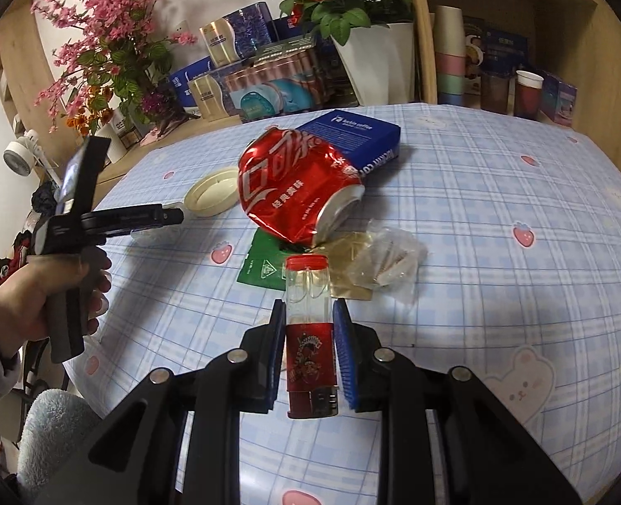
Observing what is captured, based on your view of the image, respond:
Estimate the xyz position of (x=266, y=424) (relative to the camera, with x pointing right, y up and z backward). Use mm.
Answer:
(-29, -112, -139)

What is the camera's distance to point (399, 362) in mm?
72

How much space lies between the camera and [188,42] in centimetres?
55.6

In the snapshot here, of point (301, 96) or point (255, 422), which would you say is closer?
point (255, 422)

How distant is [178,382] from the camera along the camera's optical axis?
67 mm

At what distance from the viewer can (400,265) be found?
0.17 meters

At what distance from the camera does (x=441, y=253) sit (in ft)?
0.62

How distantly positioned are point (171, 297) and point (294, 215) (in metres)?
0.15

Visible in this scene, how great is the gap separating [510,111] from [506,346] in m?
0.54

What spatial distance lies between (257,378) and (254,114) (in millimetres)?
582

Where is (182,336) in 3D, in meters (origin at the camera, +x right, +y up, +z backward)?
(-0.112, -0.074, -0.196)

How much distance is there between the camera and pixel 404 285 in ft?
0.58

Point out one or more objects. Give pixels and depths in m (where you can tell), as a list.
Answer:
- crumpled clear wrapper [392,257]
- checked tablecloth [496,186]: 0.222 m
- green packet [263,266]: 0.206 m
- blue coffee box [351,139]: 0.262 m
- crushed red cola can [296,186]: 0.216 m
- red lighter [309,345]: 0.110 m

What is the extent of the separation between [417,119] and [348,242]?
0.30 meters

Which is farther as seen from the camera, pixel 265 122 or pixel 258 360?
pixel 265 122

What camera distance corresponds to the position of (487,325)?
0.14 m

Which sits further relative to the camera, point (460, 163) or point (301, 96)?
point (301, 96)

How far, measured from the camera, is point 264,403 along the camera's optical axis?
6.4 centimetres
